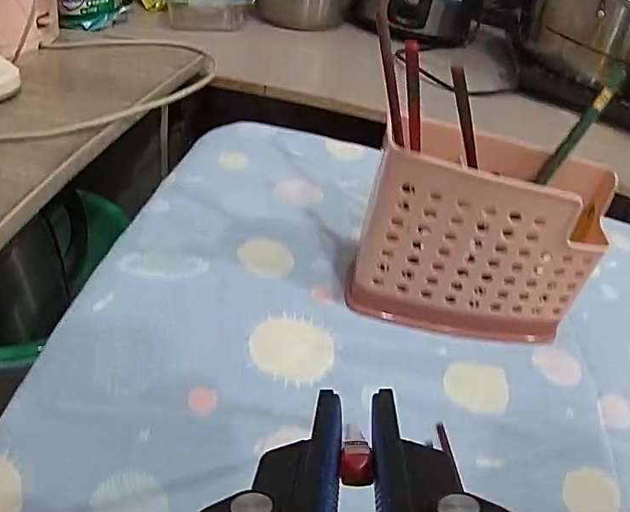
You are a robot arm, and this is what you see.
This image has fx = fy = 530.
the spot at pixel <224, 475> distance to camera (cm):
29
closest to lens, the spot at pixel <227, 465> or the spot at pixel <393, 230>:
spot at pixel <227, 465>
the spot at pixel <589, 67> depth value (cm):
73
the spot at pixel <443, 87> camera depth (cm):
74
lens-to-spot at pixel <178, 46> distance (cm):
65
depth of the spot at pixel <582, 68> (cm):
74
